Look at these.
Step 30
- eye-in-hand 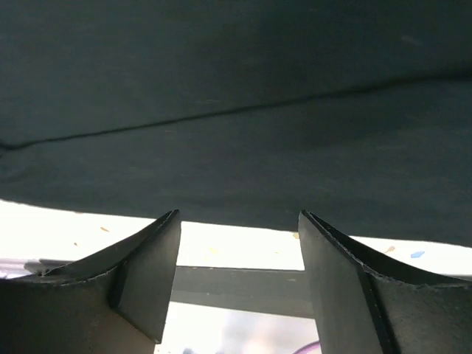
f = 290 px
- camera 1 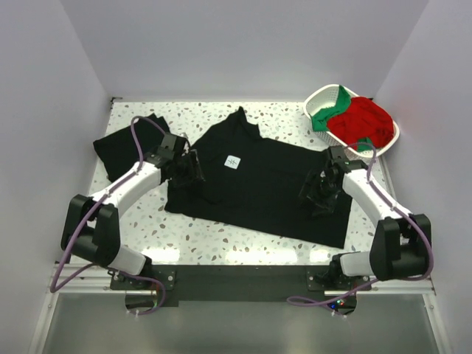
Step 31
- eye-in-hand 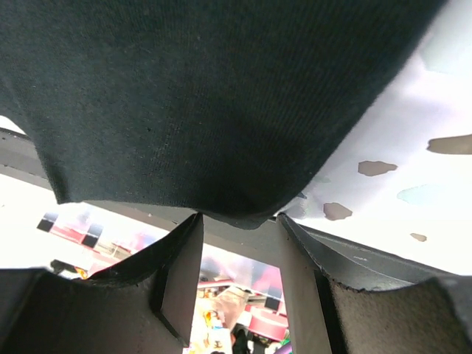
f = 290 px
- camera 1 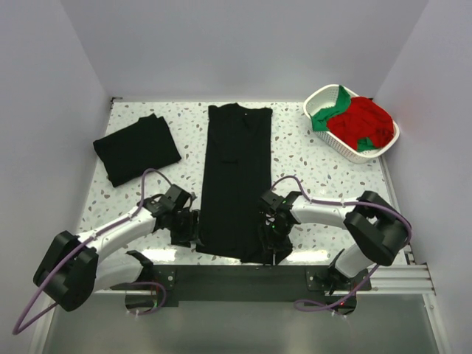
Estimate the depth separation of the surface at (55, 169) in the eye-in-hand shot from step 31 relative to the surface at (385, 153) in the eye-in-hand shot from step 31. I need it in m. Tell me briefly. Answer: Around 0.04 m, I think.
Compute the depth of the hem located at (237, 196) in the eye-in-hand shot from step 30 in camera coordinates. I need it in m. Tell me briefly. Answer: Looks like 0.24 m.
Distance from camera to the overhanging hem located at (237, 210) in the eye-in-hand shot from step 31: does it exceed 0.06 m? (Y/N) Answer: Y
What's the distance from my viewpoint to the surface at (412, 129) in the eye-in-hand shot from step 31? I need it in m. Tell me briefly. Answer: It's roughly 0.07 m from the lens.
